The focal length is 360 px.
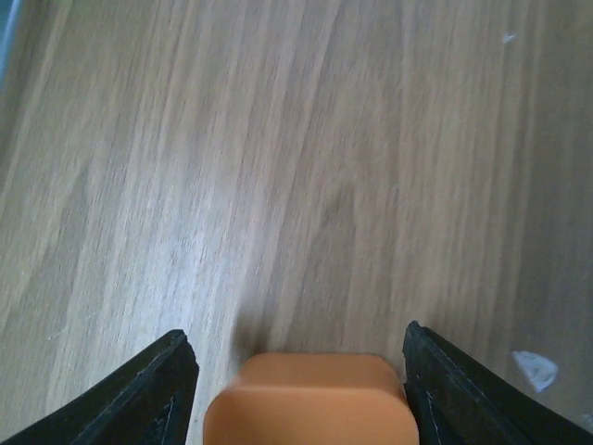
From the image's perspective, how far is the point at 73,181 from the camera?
5.00 inches

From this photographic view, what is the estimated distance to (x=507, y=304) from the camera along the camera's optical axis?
108 mm

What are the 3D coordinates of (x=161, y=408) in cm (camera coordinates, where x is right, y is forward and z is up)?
(-3.1, 8.1, -4.2)

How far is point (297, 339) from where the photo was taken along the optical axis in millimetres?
113

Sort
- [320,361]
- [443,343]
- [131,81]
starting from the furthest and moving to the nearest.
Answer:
[131,81] > [320,361] > [443,343]

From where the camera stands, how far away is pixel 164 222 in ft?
0.40

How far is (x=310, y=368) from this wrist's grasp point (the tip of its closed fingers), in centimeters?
0.6

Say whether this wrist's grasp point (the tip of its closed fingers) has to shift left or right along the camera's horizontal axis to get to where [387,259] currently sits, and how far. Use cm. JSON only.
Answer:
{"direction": "right", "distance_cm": 2.7}

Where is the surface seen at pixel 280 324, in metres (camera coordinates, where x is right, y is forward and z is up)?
(-0.006, 0.114, -0.032)

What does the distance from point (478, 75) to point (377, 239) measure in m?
0.06

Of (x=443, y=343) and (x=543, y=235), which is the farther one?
(x=543, y=235)

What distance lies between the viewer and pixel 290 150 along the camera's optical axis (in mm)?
120

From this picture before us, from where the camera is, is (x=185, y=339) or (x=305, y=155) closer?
(x=185, y=339)

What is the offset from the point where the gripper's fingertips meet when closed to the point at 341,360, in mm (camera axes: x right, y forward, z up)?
(12, 9, -6)

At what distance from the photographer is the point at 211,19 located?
5.09 inches

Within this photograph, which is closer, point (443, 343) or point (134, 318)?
point (443, 343)

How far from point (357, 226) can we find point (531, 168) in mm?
57

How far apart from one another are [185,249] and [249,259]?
0.02 m

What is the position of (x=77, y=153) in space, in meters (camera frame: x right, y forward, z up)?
(-0.079, 0.128, 0.025)

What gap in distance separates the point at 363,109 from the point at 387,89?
1.1 cm

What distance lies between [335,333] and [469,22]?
111mm

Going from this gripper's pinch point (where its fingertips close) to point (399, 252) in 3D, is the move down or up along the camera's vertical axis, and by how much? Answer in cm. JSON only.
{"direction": "up", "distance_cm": 2.4}

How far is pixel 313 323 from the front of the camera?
0.370 ft

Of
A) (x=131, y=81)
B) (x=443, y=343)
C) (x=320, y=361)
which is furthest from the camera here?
(x=131, y=81)

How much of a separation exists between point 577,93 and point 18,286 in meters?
0.20

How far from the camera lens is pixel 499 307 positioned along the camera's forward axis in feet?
0.35

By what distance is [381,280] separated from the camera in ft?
0.37
